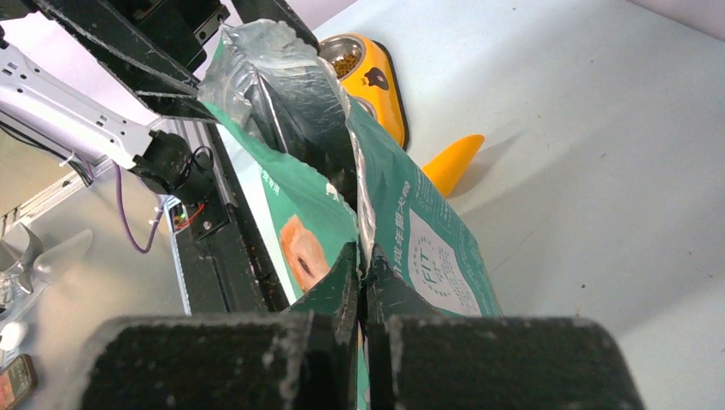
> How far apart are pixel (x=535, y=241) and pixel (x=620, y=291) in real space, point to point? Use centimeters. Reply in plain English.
Around 10.2 cm.
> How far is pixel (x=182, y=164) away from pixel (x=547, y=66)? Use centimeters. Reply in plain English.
I get 60.6 cm.
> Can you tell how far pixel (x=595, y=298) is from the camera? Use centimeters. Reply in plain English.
About 40.8 cm.
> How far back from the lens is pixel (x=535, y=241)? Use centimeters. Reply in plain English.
I'd estimate 45.9 cm.
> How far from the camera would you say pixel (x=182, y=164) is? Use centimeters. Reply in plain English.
The camera is 59.5 cm from pixel (x=182, y=164).
